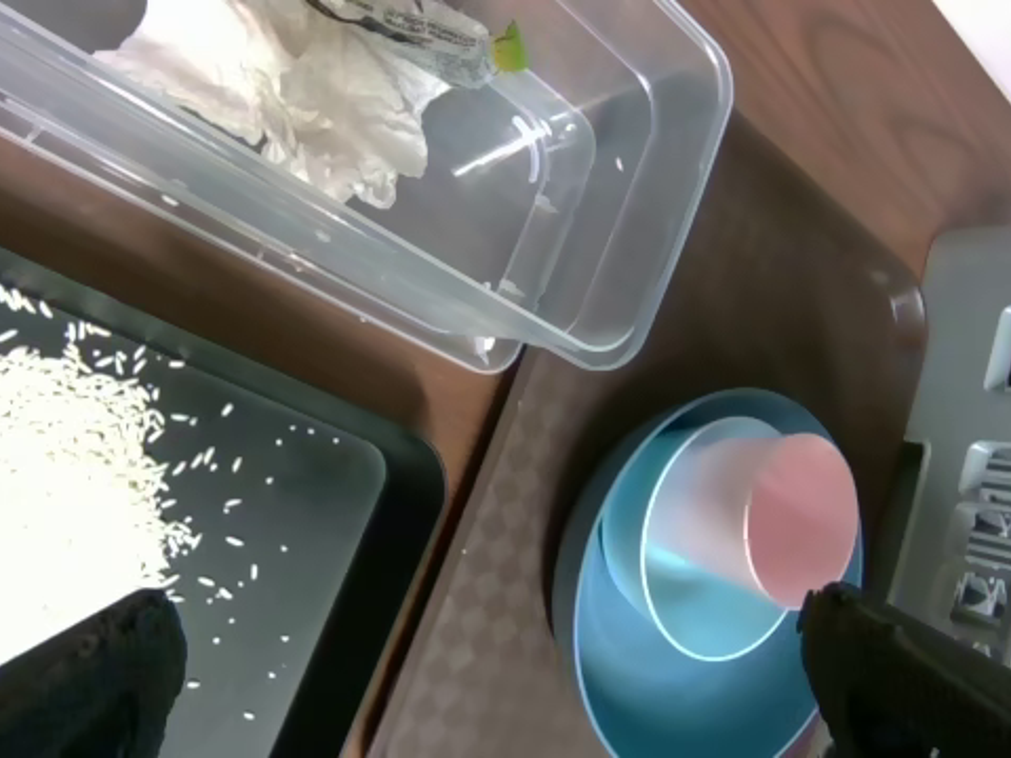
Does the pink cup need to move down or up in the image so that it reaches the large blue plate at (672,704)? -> Down
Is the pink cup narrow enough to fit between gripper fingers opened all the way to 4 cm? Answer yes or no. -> No
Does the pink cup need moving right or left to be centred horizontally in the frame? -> Left
